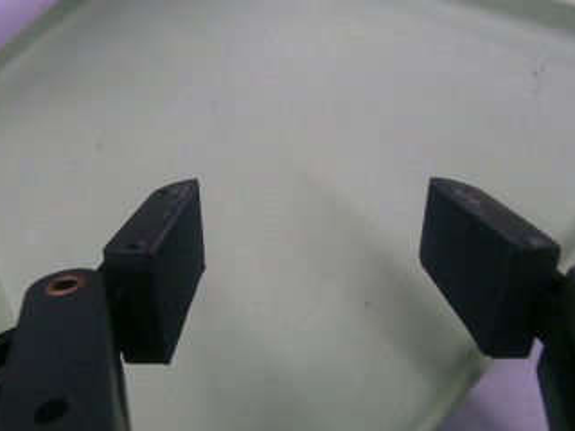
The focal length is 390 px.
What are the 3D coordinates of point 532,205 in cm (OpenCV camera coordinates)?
(8.3, -0.3, 13.2)

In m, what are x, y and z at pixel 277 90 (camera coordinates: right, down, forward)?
(-0.005, -0.063, 0.198)

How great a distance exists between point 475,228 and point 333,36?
0.509 feet

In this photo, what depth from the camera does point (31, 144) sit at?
245mm

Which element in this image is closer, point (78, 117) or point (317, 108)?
point (317, 108)

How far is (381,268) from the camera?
138 millimetres

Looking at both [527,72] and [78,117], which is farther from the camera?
[78,117]

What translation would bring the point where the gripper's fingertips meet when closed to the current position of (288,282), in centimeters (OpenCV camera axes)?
(-0.8, 1.9, 3.4)

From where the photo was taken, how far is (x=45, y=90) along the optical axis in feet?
0.89

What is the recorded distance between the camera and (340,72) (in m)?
0.19

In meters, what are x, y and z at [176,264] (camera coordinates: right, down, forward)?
(-0.024, 0.011, 0.084)

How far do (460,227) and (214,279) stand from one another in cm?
10.0

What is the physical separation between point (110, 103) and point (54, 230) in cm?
8.7

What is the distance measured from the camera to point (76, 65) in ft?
0.90

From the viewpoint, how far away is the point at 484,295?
8.0 centimetres

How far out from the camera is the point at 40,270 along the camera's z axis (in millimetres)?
190

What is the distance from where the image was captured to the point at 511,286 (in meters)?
0.07

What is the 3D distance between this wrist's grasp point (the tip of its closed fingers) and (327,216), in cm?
4.4

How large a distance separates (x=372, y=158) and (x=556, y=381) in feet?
0.36

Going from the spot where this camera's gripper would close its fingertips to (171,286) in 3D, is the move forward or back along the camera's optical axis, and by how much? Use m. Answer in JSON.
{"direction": "back", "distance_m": 0.032}

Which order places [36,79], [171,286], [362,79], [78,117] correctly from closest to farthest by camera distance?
[171,286], [362,79], [78,117], [36,79]

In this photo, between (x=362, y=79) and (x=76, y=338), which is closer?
(x=76, y=338)

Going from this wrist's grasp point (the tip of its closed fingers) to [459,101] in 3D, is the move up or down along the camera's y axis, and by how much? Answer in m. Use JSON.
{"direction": "up", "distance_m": 0.054}

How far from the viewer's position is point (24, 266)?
19.5 centimetres

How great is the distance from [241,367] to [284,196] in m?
0.07

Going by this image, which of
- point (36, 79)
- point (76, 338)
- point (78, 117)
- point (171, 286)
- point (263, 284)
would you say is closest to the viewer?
point (76, 338)

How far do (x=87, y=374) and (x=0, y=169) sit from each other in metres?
0.25
